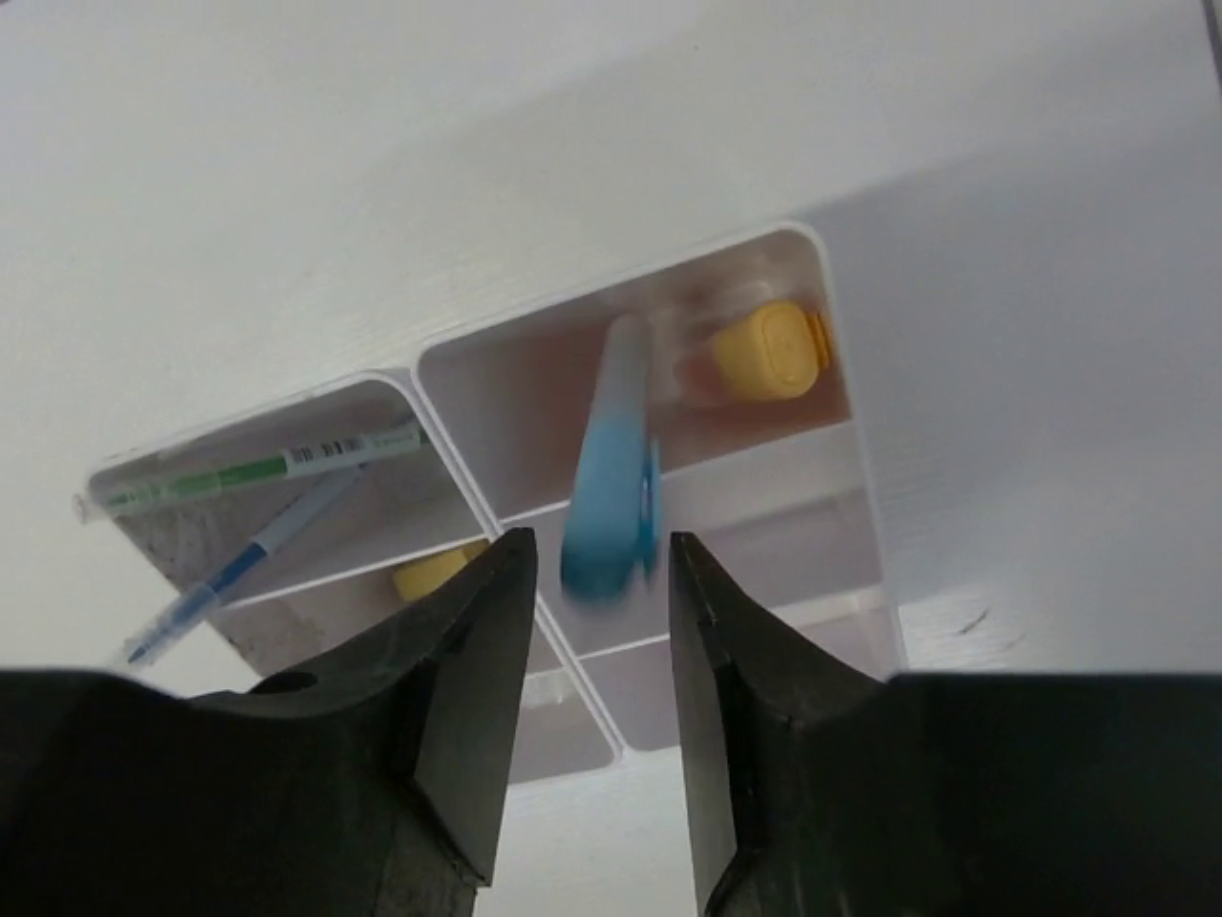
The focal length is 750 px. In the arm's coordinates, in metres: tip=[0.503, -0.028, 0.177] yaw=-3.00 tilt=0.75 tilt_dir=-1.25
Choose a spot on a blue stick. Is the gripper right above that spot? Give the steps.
Blue stick: at (611, 469)
Going straight down, the gripper lands at: (598, 549)
Offset right in the picture ≈ 0.000 m
Offset up in the picture ≈ 0.015 m
Picture right, in the arm's axes = (cos(yaw), sin(yaw)) = (cos(-3.00), sin(-3.00)) = (-0.990, -0.141)
Picture up, in the arm's axes = (-sin(yaw), cos(yaw)) = (0.141, -0.990)
Move = offset right * picture right + offset up * picture up = 0.000 * (-0.990, -0.141) + 0.015 * (0.141, -0.990) = (0.002, -0.015) m
Goal = tip + move = (0.503, -0.028) + (0.002, -0.015) = (0.505, -0.043) m
Distance to move = sqrt(0.002^2 + (-0.015)^2) = 0.015 m
Lined up (within 0.02 m)? 0.015 < 0.02, so yes
